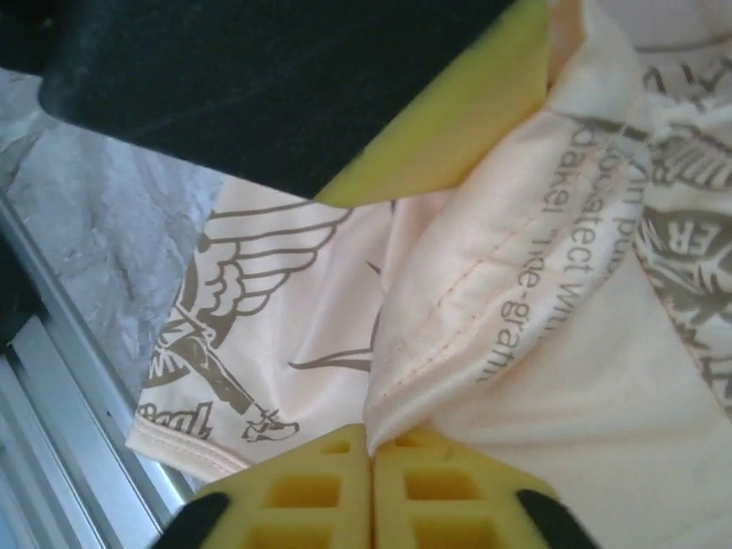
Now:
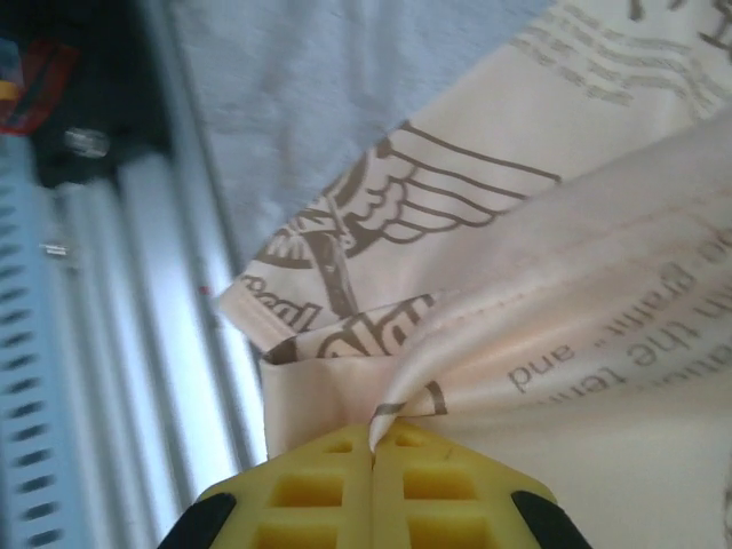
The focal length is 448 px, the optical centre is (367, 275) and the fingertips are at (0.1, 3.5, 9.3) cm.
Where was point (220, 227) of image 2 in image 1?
[104, 366]
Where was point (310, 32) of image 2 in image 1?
[108, 164]
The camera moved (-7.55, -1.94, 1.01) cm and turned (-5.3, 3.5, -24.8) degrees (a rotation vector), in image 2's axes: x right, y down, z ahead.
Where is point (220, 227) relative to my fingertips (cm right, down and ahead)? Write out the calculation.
Same point in image 1: (104, 366)
Lens distortion: small
With the camera's turn undone = (104, 366) rotated by (5.3, -3.5, 24.8) degrees = (61, 199)
Parallax in x = 61 - 220 = -159 px
Pixels from centre = 61 - 367 = -306 px
Depth = (focal length · move right - pixels from centre · move ahead) / parallax = (448 · (-7.55) - (-306) · 1.01) / (-159) = (-3382.4 - (-309.06)) / (-159) = -3073.34 / (-159) = 19.3 cm
Right of the camera = (x - centre x) · depth / focal length = (220 - 367) · 19.3 / 448 = -6.3 cm
Down from the camera = (y - centre y) · depth / focal length = (227 - 275) · 19.3 / 448 = -2.1 cm
From the fingertips = (right, down, depth) - fingertips = (-6.3, -2.1, 19.3) - (0.1, 3.5, 9.3) = (-6.4, -5.6, 10.0) cm
Would closing now pinch that exact spot? no
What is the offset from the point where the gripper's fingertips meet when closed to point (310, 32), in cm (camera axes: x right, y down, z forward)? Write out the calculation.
Same point in image 1: (108, 164)
Lens distortion: small
With the camera's turn undone = (108, 164) rotated by (5.3, -3.5, 24.8) degrees = (146, 2)
Parallax in x = 146 - 310 = -164 px
Pixels from centre = 146 - 367 = -221 px
Depth = (focal length · move right - pixels from centre · move ahead) / parallax = (448 · (-7.55) - (-221) · 1.01) / (-164) = (-3382.4 - (-223.21)) / (-164) = -3159.19 / (-164) = 19.3 cm
Right of the camera = (x - centre x) · depth / focal length = (310 - 367) · 19.3 / 448 = -2.5 cm
Down from the camera = (y - centre y) · depth / focal length = (32 - 275) · 19.3 / 448 = -10.5 cm
From the fingertips = (right, down, depth) - fingertips = (-2.5, -10.5, 19.3) - (0.1, 3.5, 9.3) = (-2.6, -14.0, 10.0) cm
Would closing now pinch that exact spot? no
